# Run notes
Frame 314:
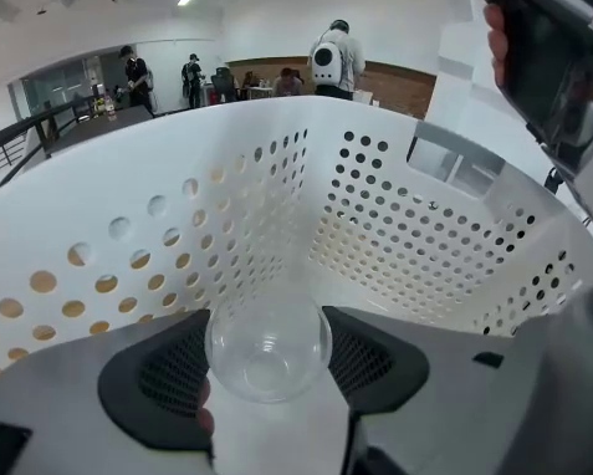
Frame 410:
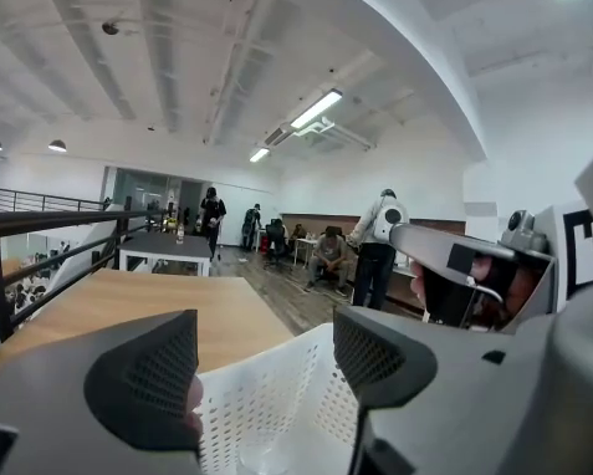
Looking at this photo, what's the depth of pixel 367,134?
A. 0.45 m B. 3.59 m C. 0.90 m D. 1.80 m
B

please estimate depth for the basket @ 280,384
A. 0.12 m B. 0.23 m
B

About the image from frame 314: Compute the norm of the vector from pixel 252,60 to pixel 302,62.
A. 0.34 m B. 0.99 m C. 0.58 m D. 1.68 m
D

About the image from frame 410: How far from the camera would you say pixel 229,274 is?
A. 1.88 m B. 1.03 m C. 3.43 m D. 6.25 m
C

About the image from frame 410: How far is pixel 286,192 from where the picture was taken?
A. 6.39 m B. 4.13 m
A

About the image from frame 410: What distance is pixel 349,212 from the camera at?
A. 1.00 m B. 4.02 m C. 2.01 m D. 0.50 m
B

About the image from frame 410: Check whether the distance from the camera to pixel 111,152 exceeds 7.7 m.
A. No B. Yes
A

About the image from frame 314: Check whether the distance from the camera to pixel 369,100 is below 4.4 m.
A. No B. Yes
B

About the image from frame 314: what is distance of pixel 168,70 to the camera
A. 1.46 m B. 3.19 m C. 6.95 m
B

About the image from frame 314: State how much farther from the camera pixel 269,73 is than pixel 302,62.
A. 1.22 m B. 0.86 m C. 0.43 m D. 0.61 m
D

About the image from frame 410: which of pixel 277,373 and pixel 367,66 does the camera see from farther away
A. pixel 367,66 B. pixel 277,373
A

